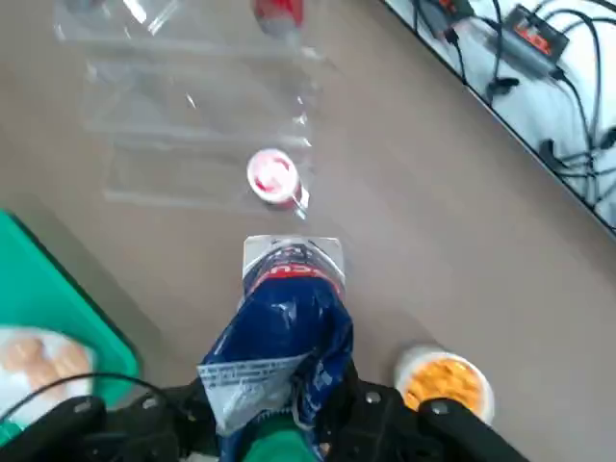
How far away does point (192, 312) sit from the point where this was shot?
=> Around 22 inches.
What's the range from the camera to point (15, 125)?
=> It's 22 inches away.
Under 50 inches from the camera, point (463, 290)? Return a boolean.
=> true
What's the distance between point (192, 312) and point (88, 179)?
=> They're about 10 inches apart.
